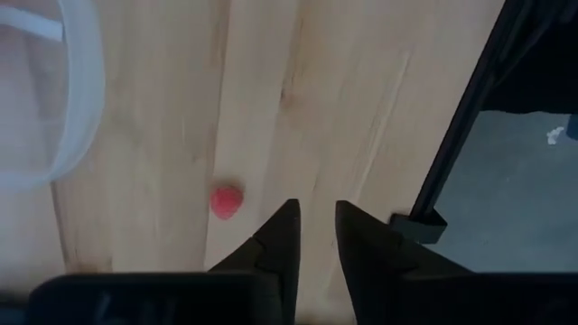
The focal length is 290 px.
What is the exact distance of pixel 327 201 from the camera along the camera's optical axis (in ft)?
0.925

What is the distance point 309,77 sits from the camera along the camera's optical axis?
0.229 meters

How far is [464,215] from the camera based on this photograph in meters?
1.354

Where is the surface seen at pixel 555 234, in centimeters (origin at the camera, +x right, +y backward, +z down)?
(133.1, -145.5, 34.6)

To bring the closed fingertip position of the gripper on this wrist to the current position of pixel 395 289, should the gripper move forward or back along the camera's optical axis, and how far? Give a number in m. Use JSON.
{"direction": "back", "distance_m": 0.050}

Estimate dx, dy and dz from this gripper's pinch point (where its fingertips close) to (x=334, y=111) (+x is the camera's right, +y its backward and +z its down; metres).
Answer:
(0.026, -0.133, -0.064)

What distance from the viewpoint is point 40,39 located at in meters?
0.204

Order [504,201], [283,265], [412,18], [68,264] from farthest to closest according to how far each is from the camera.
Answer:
[504,201], [68,264], [412,18], [283,265]

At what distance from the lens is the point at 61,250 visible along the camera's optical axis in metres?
0.285

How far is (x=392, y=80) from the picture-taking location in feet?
0.771

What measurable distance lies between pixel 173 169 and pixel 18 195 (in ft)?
0.460

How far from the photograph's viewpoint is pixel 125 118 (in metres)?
0.233

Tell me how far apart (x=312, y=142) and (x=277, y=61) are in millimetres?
72

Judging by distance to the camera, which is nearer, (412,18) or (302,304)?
(412,18)

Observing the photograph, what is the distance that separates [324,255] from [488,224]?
1.426 meters

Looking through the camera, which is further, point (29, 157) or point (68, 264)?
point (68, 264)

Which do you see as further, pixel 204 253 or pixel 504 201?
pixel 504 201

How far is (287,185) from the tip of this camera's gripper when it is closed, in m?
0.162

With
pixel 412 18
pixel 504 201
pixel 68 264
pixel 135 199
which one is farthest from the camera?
pixel 504 201

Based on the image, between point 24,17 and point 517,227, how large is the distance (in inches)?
71.74

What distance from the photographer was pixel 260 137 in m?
0.248

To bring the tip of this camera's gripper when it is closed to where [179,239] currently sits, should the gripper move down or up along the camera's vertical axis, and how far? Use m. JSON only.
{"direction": "down", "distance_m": 0.055}

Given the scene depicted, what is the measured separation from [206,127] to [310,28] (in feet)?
0.369

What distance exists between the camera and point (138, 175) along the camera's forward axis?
25.5cm

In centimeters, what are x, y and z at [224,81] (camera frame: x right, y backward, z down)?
(-5.2, -22.6, -6.5)

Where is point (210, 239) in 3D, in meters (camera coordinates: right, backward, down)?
(-0.080, -0.292, 0.074)

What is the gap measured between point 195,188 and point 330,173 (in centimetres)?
12.3
